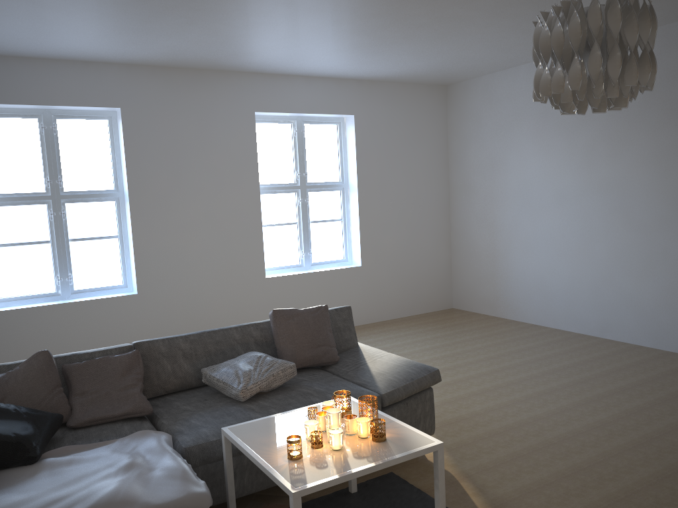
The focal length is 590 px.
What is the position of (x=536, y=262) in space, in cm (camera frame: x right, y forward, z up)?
(213, 632, 1)

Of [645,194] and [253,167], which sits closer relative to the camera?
[645,194]

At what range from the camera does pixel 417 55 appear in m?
5.54

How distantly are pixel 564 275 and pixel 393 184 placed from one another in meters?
2.17

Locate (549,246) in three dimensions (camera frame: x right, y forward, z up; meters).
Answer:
(2.21, 6.15, 0.18)

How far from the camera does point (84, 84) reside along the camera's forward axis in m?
5.15

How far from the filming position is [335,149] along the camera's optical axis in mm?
6787

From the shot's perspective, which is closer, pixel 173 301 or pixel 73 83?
pixel 73 83

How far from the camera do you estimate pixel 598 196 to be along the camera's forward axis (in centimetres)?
561

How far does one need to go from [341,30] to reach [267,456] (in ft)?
11.3

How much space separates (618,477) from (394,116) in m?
4.86

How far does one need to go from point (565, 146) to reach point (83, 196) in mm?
4665

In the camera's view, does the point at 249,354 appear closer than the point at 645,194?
Yes

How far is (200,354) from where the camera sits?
348cm

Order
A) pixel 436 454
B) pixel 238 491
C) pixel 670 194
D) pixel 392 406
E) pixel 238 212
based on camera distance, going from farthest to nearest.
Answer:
pixel 238 212
pixel 670 194
pixel 392 406
pixel 238 491
pixel 436 454

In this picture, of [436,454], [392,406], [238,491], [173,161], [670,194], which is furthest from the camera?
[173,161]

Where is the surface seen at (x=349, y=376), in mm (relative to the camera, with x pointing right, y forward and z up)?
(61, 3514, -680)

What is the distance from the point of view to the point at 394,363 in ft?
11.6

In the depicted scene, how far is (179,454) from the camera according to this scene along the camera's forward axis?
2.61m

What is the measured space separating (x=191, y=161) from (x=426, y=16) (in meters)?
2.61

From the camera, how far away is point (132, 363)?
319 cm

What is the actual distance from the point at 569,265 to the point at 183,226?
3.88 m

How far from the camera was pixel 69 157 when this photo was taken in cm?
536
